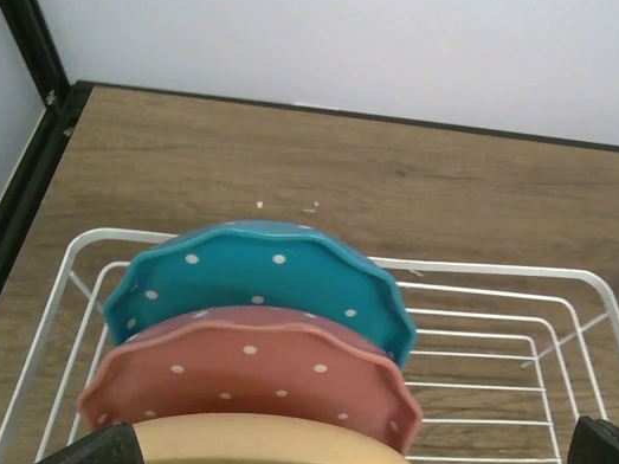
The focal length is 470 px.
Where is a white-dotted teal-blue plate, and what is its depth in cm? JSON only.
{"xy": [253, 276], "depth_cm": 27.9}
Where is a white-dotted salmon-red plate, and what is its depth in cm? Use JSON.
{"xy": [247, 365], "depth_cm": 25.4}
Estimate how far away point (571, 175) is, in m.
0.618
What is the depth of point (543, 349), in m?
0.465
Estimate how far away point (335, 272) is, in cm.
27.7
